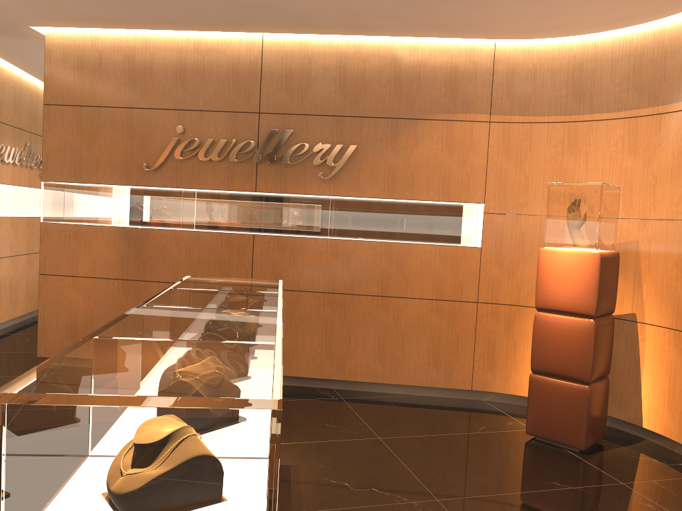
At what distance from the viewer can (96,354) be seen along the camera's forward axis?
1.59 metres

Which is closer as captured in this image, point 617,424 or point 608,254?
point 608,254

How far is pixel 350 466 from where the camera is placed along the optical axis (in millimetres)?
3917

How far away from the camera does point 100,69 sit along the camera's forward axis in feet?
18.7

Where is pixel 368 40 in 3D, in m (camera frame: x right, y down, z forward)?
(0.26, -1.98, 5.45)

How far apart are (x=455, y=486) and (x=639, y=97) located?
3.40m

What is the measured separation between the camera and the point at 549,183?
451 cm

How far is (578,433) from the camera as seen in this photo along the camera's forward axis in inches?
171

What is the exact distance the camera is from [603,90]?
5.01 metres

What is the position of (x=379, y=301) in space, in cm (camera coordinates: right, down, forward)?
(36, 44, 557)

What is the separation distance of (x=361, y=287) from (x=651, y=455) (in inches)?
106

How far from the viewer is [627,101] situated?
487cm

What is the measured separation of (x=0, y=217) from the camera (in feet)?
24.0

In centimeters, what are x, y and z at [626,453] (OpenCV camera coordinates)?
(214, 148, 442)

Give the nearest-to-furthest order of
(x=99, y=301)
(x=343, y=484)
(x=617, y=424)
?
(x=343, y=484) → (x=617, y=424) → (x=99, y=301)

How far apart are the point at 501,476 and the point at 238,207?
10.8ft

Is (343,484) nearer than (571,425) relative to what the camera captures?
Yes

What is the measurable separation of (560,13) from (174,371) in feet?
14.2

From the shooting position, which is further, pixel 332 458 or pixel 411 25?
pixel 411 25

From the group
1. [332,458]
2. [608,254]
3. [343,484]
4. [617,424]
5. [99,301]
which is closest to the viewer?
[343,484]

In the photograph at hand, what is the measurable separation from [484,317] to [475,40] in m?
2.54

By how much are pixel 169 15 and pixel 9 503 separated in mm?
4716

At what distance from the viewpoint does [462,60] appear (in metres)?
5.39
